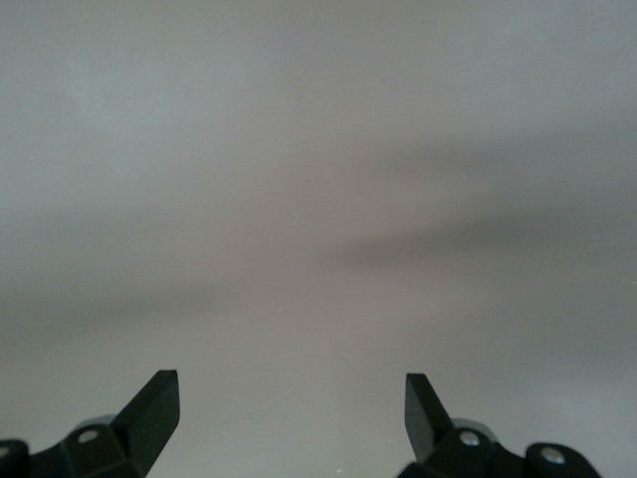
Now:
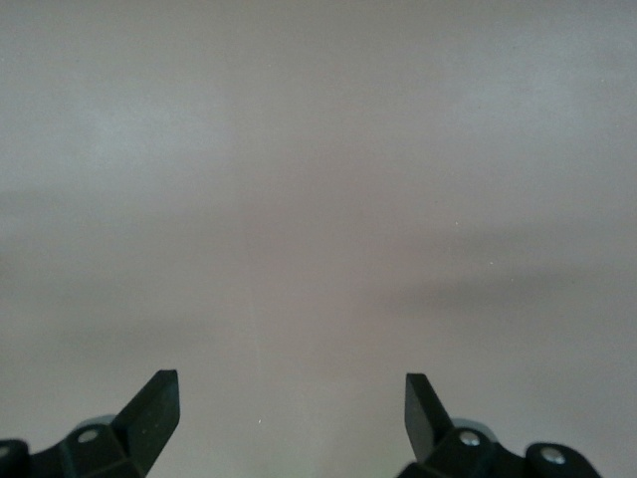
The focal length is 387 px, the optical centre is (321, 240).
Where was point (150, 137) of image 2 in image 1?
[183, 146]
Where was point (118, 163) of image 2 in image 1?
[143, 183]
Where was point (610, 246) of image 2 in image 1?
out of view
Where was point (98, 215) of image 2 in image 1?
[123, 251]
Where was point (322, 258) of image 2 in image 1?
[417, 288]
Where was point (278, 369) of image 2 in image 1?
[360, 418]
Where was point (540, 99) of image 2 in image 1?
out of view
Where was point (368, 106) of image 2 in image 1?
[484, 83]
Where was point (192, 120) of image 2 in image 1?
[238, 119]
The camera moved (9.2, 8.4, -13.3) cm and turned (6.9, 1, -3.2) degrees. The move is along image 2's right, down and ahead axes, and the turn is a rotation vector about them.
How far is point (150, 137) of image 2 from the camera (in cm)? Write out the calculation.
Match in image 1: (183, 146)
Lens distortion: small
With the camera's turn undone = (183, 146) rotated by (-6.9, -1, 3.2) degrees = (183, 186)
Parallax in y = 186 − 137 = 49 px
Pixels from centre = 186 − 240 = -54 px
Depth = (focal length × move down − pixels from centre × move ahead) / parallax = (387 × 8.4 − (-54) × (-13.3)) / 49 = (3250.8 − 718.2) / 49 = 2532.6 / 49 = 51.7 cm
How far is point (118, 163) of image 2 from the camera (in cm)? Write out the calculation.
Match in image 1: (143, 183)
Lens distortion: small
With the camera's turn undone = (143, 183) rotated by (-6.9, -1, 3.2) degrees = (139, 220)
Parallax in y = 220 − 163 = 57 px
Pixels from centre = 220 − 240 = -20 px
Depth = (focal length × move down − pixels from centre × move ahead) / parallax = (387 × 8.4 − (-20) × (-13.3)) / 57 = (3250.8 − 266) / 57 = 2984.8 / 57 = 52.4 cm
